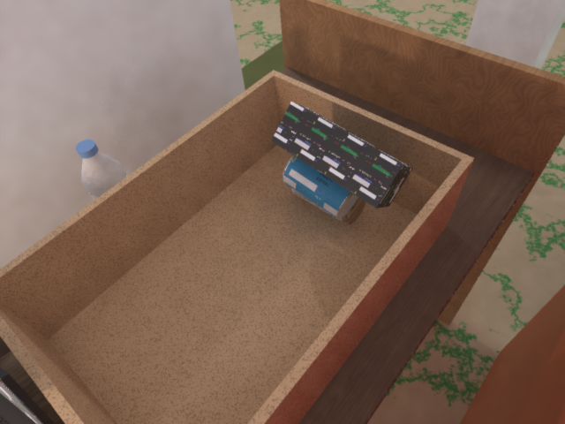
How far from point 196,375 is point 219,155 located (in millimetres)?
383

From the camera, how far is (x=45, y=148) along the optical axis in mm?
923

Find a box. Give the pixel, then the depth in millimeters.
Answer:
(341, 155), 603 millimeters

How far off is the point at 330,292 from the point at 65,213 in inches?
28.85

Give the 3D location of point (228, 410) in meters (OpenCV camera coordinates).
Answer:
(-0.076, 0.278, 0.584)

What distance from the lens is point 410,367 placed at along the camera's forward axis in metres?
1.312

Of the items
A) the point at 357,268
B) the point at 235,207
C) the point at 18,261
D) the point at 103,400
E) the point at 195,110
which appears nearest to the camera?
the point at 18,261

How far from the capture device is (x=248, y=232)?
0.771 meters

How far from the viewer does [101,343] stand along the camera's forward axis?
659 mm

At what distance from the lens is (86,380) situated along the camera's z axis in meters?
0.625

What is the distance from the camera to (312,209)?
2.601ft

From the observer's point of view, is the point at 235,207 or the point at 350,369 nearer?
the point at 350,369

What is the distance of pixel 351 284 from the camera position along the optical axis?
2.263ft

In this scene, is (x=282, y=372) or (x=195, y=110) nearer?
(x=282, y=372)

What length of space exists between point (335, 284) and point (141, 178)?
1.170 feet

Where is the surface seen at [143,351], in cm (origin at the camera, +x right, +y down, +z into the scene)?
(-21.6, 21.6, 64.6)

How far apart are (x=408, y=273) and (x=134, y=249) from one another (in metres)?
0.464

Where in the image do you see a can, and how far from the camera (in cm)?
(318, 188), 67.5 cm

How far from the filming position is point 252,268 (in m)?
0.723
